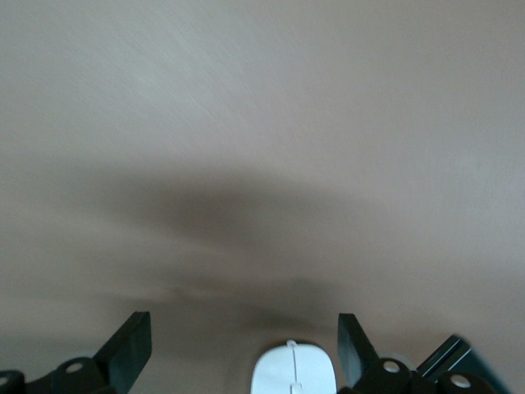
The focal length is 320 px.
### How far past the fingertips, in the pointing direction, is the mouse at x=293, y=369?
4.4 centimeters in the pointing direction.

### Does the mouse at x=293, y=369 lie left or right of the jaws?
Right.

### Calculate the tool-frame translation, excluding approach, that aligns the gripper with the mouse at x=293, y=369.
The gripper should go 2.9 centimeters to the right and 5.6 centimeters down.

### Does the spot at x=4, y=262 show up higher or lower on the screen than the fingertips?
The spot at x=4, y=262 is higher in the image.

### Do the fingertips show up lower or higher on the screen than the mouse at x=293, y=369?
The fingertips are higher in the picture.

